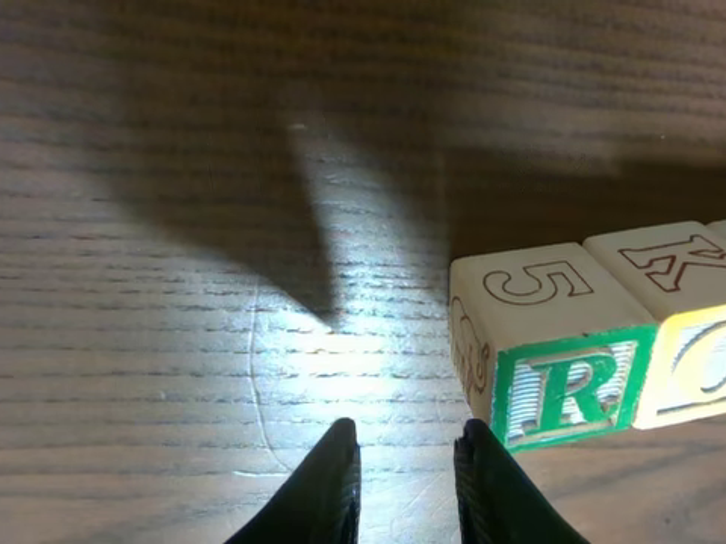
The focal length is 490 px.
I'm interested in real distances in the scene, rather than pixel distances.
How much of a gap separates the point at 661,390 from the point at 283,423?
8.5cm

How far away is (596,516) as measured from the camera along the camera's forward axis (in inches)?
6.41

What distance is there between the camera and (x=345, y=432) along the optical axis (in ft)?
0.291

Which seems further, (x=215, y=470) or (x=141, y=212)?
(x=215, y=470)

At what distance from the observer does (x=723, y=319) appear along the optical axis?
80 mm

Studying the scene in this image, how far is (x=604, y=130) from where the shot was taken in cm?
9.3

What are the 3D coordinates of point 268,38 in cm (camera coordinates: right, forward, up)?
(-1.5, 8.0, 3.7)

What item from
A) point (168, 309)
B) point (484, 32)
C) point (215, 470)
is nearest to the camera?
point (484, 32)

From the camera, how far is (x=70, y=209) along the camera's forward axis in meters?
0.091

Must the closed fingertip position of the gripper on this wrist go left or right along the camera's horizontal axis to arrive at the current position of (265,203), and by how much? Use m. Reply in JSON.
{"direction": "left", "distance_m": 0.025}

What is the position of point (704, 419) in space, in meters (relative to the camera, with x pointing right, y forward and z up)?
(0.106, 0.143, -0.046)

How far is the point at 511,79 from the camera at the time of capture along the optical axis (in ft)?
0.283

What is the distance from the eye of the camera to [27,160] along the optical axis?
0.086m

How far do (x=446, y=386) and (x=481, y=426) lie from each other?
0.039m

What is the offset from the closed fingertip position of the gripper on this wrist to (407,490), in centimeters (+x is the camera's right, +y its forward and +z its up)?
(0.6, 4.8, -3.0)

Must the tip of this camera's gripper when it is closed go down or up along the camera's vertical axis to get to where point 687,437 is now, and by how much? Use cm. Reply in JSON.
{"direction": "down", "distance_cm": 1.9}

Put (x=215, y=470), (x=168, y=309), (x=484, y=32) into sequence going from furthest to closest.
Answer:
1. (x=215, y=470)
2. (x=168, y=309)
3. (x=484, y=32)

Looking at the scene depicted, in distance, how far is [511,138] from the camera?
0.092 metres

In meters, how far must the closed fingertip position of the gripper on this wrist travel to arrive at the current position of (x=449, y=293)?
0.034

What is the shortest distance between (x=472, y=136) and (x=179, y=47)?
52 mm

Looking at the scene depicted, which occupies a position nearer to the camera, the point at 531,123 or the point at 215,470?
the point at 531,123

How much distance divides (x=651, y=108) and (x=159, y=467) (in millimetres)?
139

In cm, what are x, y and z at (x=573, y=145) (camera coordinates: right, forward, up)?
(4.2, 9.4, 2.5)

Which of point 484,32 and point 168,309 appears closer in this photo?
point 484,32

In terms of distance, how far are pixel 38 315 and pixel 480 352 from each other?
86 millimetres

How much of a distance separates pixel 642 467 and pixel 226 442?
130 mm

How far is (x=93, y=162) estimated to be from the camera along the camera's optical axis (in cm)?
8.7
